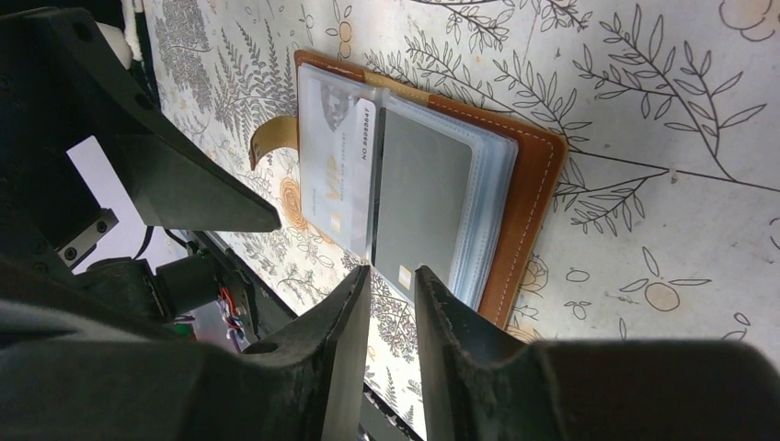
the grey card at 426,160 side relative to gripper (left/right) ... Right.
